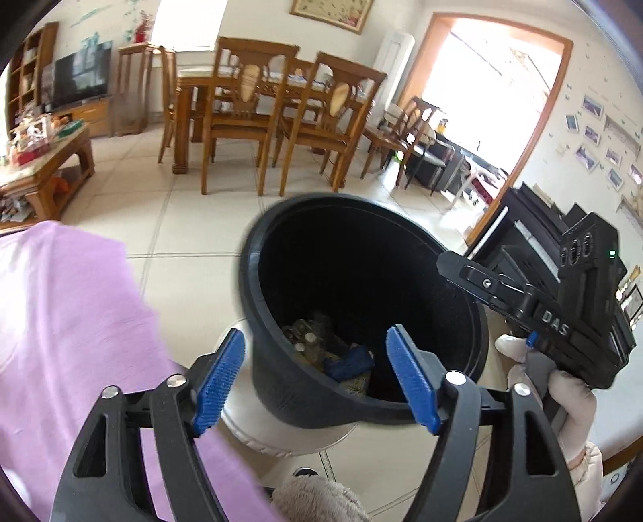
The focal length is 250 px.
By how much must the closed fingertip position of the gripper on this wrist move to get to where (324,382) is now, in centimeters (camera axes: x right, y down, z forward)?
(0.6, 3.7, 1.5)

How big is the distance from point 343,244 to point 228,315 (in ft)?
2.513

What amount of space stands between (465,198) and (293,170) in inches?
106.25

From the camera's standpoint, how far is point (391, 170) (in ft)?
9.035

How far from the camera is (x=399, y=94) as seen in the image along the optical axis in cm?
264.4

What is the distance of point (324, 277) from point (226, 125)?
1.347 metres

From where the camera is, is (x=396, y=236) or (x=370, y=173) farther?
(x=370, y=173)

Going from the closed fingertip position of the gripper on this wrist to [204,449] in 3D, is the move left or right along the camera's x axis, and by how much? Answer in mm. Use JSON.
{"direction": "left", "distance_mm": 61}

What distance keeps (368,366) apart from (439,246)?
0.200 meters

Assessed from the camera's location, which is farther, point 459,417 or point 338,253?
point 338,253

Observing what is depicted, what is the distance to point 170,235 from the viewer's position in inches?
44.93

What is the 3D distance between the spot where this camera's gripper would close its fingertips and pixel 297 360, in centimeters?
3.3

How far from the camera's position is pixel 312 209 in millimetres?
282

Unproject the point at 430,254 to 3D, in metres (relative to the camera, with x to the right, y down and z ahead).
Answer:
(0.159, -0.020, 0.318)

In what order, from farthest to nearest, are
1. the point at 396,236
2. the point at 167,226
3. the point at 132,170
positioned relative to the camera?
the point at 132,170
the point at 167,226
the point at 396,236

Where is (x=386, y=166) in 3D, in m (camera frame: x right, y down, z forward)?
(0.854, -1.240, 2.723)

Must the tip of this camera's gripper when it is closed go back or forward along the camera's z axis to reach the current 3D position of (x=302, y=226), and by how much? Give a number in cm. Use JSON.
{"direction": "forward", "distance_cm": 15.4}

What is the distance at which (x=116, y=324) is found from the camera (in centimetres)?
12.8

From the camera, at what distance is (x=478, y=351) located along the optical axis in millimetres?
206

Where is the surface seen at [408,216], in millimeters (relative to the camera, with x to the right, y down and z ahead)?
(821, -465, 2050)

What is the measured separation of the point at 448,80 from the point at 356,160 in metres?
2.232

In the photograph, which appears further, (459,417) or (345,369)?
(345,369)

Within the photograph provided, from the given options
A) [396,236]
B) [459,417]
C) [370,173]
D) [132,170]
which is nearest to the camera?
[459,417]

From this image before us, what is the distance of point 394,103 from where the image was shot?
2.735 meters

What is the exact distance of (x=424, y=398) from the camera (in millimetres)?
71

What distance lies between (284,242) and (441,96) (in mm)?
4043

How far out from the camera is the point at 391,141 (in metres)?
2.155
